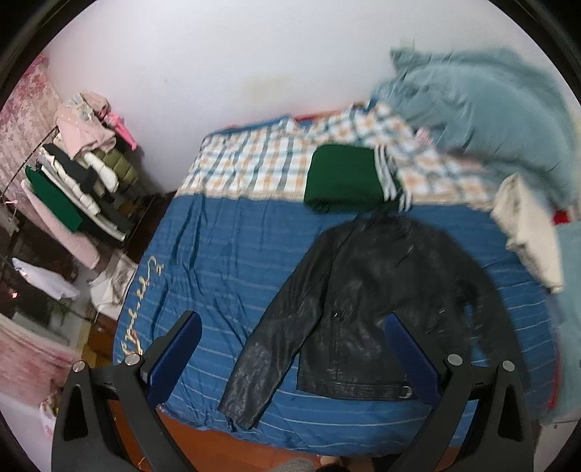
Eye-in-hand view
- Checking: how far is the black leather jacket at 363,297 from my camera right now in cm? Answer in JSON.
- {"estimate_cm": 51.1}
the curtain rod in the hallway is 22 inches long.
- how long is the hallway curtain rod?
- 22 inches
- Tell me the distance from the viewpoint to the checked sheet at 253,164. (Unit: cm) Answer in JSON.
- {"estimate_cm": 97.4}
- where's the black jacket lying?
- it's spread out on top of the blue bedspread.
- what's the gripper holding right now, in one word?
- nothing
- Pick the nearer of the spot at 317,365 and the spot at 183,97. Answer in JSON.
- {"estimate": "spot at 317,365"}
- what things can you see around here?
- there's a bed with a blue cover and a checked sheet, a black jacket, a folded green cloth, and a rack of hanging clothes.
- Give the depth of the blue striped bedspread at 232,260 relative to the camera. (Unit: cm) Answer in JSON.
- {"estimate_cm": 69.7}
